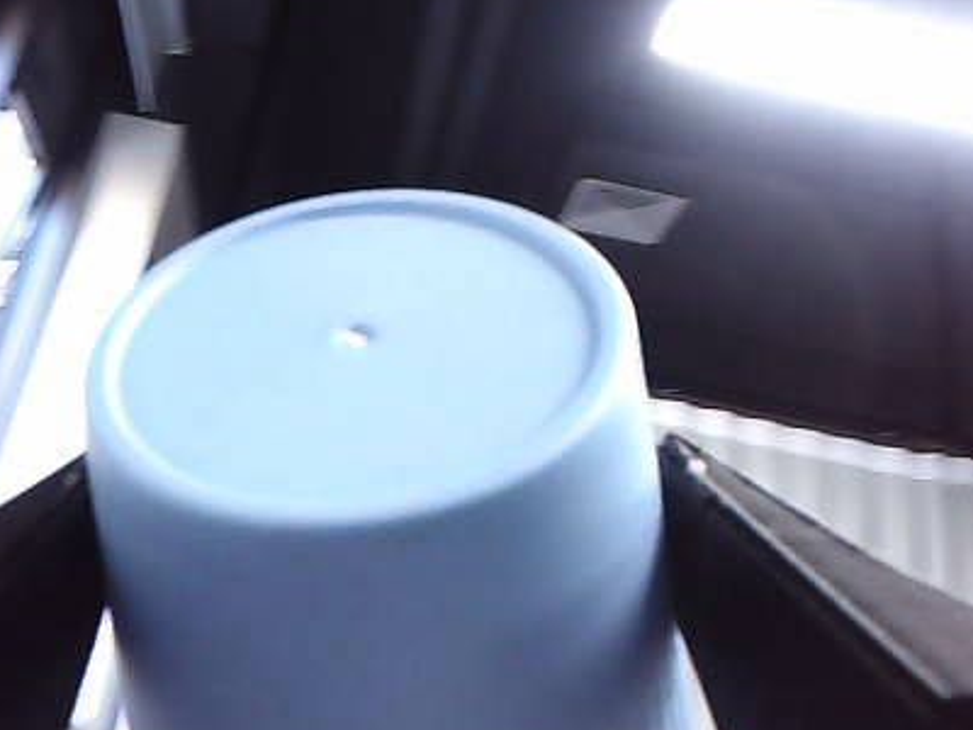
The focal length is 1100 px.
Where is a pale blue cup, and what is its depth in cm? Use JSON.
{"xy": [368, 400], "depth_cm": 9.9}
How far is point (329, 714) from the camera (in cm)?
9.4
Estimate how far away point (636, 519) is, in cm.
10.3
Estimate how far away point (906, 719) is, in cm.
8.0
